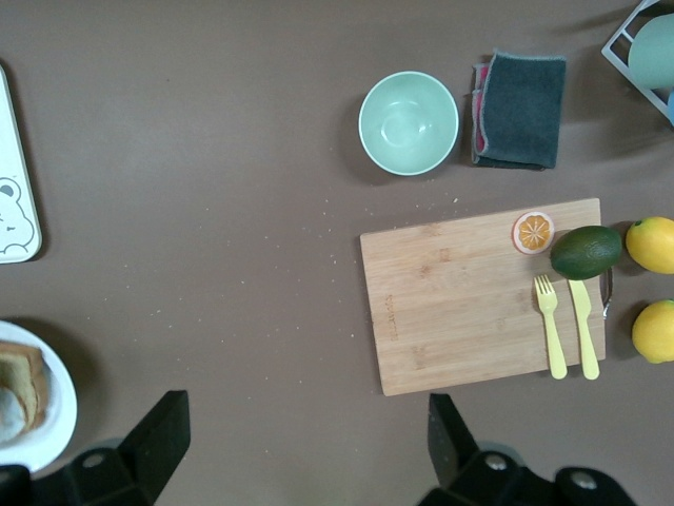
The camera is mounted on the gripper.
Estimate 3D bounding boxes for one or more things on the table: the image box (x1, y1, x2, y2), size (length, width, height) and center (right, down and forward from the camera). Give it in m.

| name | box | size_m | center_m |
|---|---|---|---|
| folded dark cloth | [473, 52, 566, 169] | [0.141, 0.113, 0.044] | [0.230, -0.180, 0.513] |
| mint green bowl | [359, 71, 459, 176] | [0.117, 0.116, 0.049] | [0.086, -0.159, 0.512] |

